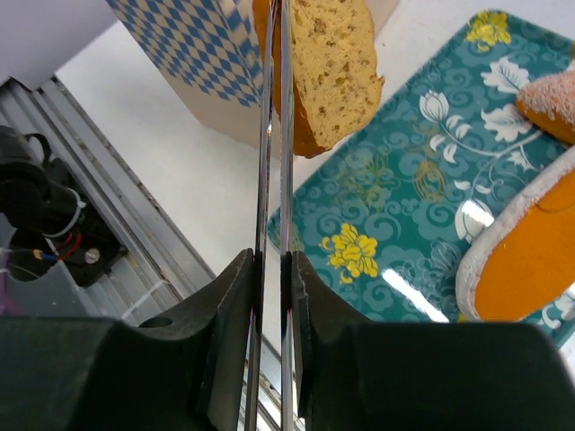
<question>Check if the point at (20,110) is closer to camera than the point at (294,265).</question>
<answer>No.</answer>
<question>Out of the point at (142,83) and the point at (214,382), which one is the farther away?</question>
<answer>The point at (142,83).</answer>
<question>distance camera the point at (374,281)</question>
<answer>34.2 cm.</answer>
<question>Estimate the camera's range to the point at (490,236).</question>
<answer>28.2 cm.</answer>
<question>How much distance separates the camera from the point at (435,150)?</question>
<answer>37.5 cm.</answer>
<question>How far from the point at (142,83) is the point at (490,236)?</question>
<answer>49.7 cm.</answer>
